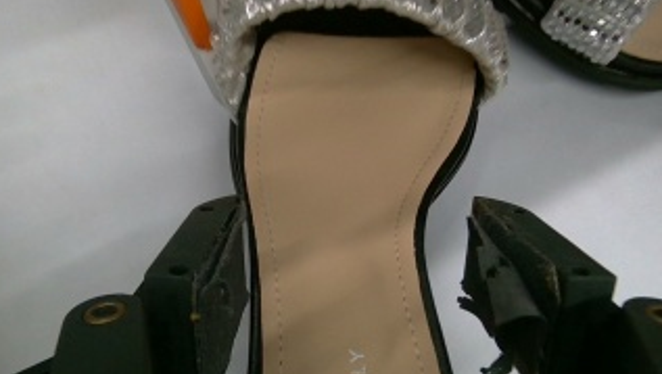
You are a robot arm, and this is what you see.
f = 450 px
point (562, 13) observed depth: 17.5 centimeters
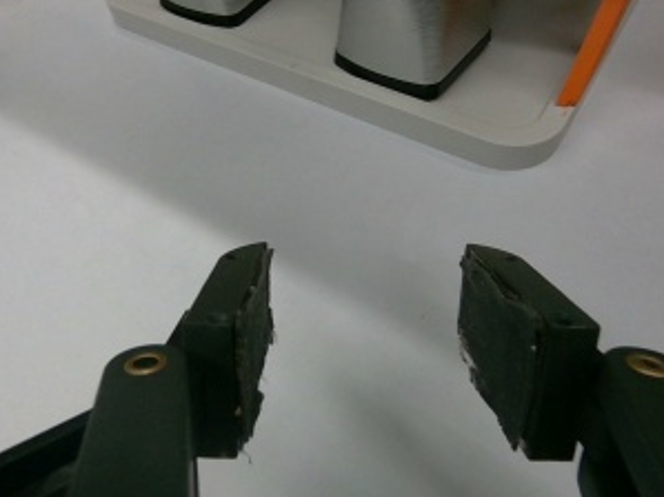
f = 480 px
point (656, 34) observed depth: 21.7 centimeters
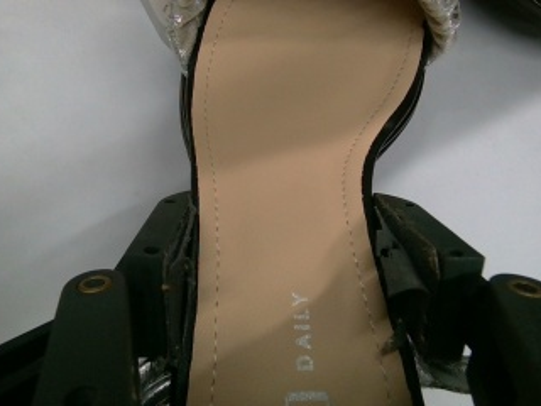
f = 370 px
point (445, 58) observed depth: 17.5 centimeters
